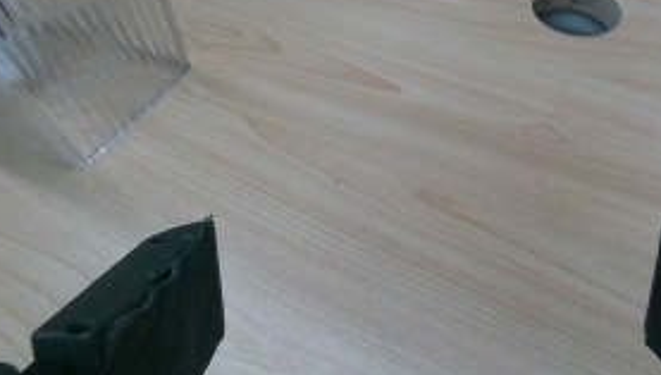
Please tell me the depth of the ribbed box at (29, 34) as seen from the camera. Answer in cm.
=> about 20.2cm
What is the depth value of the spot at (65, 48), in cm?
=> about 21.7cm
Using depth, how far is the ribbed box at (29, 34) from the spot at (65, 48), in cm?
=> about 1.5cm
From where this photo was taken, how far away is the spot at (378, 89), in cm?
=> about 26.3cm
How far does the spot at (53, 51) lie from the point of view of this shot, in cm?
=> about 21.3cm
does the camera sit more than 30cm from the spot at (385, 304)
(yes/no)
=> no
